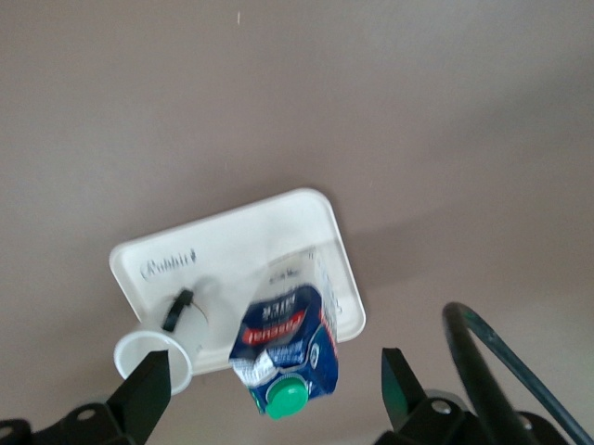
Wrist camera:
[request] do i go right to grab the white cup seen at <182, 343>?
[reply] no
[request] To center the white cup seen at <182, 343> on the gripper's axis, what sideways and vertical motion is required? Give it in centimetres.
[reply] 12.5 left and 11.2 down
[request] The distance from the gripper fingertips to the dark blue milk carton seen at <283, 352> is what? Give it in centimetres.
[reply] 11.0
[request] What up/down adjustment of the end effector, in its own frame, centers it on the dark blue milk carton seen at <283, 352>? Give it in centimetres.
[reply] 4.8 down
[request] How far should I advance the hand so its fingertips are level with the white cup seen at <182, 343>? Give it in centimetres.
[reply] 25.0
